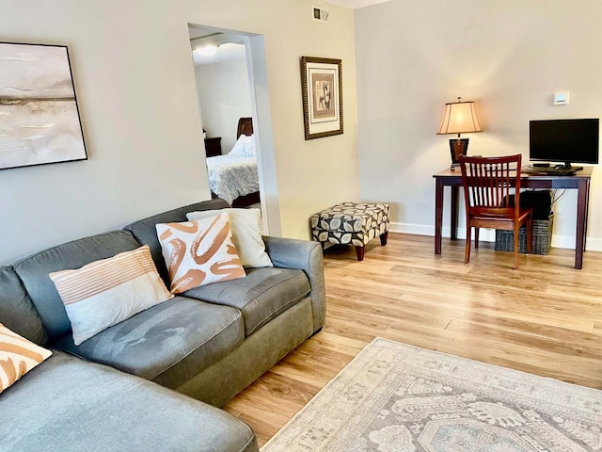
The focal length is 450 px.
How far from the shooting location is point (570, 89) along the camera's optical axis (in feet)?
12.5

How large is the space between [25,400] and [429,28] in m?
4.30

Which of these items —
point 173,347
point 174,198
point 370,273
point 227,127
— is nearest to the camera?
point 173,347

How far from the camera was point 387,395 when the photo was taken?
7.04 ft

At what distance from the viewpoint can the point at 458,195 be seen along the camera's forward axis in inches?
177

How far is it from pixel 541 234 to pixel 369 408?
103 inches

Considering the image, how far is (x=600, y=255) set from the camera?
12.5 ft

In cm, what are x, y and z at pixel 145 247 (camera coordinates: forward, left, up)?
(238, 82, -11)

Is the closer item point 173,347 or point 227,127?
point 173,347

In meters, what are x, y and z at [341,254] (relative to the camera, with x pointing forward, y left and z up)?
(4.32, -0.39, -0.28)

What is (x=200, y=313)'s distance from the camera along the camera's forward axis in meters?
2.10

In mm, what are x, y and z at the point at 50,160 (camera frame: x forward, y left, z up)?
(2293, 1281, 334)

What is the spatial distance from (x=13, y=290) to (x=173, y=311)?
2.23ft

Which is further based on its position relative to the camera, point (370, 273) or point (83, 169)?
point (370, 273)

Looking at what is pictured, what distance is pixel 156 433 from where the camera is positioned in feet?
4.33

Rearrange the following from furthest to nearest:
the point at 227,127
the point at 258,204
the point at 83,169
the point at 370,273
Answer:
the point at 227,127 → the point at 258,204 → the point at 370,273 → the point at 83,169

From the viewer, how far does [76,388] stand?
156cm

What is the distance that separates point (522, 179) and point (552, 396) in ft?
6.47

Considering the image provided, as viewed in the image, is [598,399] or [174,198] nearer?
[598,399]

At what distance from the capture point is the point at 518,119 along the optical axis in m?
4.07

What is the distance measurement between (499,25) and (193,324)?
3700 millimetres

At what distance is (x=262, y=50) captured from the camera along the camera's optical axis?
11.6ft

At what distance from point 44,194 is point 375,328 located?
6.64ft
